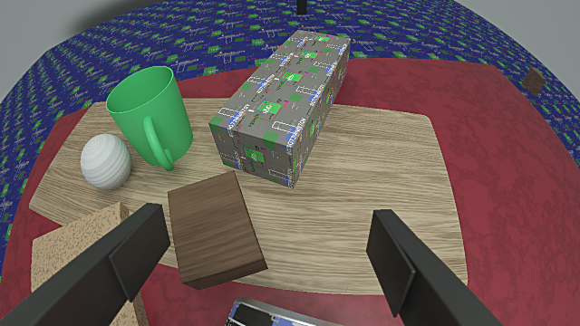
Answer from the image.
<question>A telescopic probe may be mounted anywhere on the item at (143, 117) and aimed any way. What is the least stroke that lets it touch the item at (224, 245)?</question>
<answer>2.4 centimeters</answer>
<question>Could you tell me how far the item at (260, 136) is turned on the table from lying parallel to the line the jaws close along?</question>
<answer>68°</answer>
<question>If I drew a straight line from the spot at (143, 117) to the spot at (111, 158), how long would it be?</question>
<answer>6.3 centimeters</answer>
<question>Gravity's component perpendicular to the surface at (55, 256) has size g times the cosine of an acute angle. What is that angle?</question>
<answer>0°</answer>
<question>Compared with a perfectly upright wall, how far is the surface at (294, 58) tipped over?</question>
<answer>90°</answer>
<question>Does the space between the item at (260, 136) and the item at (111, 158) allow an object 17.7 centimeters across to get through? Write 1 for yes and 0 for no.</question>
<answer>0</answer>
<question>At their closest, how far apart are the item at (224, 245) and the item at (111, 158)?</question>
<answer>7.8 centimeters</answer>
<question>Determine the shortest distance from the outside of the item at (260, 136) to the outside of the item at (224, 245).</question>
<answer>2.2 centimeters</answer>
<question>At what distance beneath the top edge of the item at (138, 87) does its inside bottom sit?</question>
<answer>8.8 centimeters</answer>
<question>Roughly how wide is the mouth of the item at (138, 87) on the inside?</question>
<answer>8.1 centimeters</answer>
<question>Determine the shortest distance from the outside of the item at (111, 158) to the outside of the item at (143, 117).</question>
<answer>0.5 centimeters</answer>
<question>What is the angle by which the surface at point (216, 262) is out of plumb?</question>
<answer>90°</answer>
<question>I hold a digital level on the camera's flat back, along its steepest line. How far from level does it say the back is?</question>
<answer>37°</answer>
